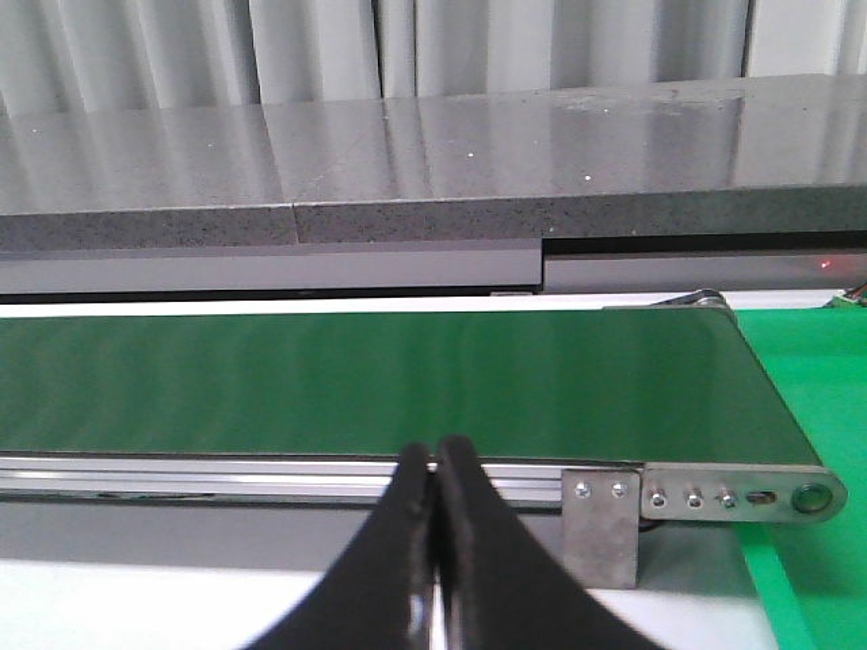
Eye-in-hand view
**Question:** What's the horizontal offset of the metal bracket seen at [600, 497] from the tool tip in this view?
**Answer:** Right 7.1cm

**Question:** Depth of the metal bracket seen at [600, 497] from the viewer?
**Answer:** Approx. 28.6cm

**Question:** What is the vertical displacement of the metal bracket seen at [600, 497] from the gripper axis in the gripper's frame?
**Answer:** Down 10.5cm

